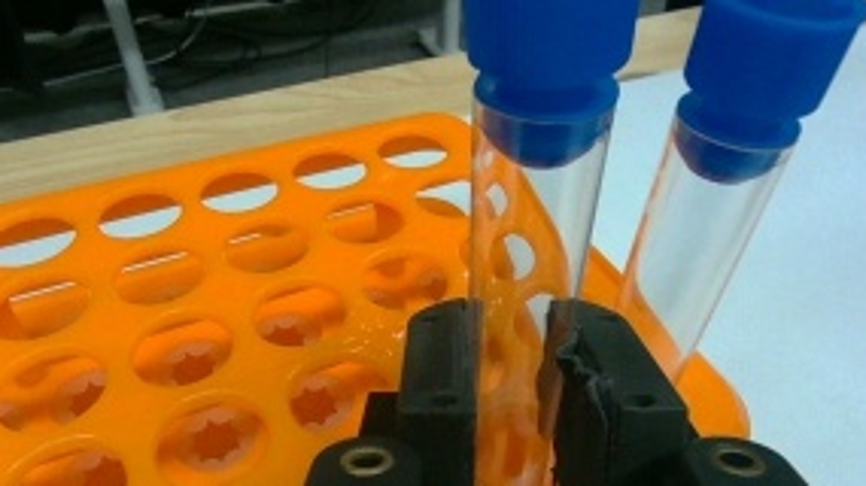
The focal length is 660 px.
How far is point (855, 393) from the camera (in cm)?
18.4
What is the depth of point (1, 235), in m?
0.14
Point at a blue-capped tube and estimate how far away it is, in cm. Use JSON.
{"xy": [782, 19], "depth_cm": 6.5}
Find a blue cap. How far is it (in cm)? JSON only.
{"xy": [551, 22], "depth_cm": 5.2}
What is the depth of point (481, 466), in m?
0.09
